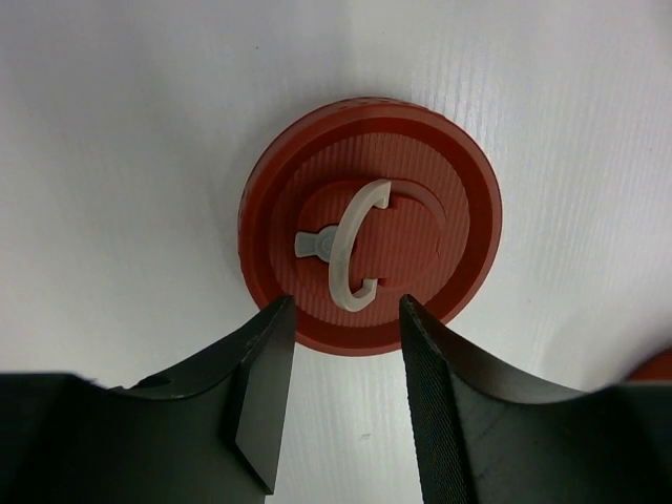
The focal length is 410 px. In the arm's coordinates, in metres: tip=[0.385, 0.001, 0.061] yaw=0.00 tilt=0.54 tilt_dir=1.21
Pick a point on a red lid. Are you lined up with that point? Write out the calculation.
Red lid: at (427, 247)
Going straight down, the gripper lands at: (337, 289)
Gap right in the image ≈ 0.045 m
Gap up in the image ≈ 0.008 m
Image right, in the arm's axes = (cos(yaw), sin(yaw)) = (cos(0.00), sin(0.00)) = (1.000, 0.000)
Image up, in the arm's axes = (-sin(yaw), cos(yaw)) = (0.000, 1.000)
Move = gap right · image right + gap up · image up = 0.045 · (1.000, 0.000) + 0.008 · (0.000, 1.000) = (0.045, 0.008) m
Goal = tip + move = (0.385, 0.001) + (0.045, 0.008) = (0.430, 0.009) m
Length of the move = √(0.045² + 0.008²) = 0.046 m
Lined up (within 0.02 m)? 0.046 ≥ 0.02, so no
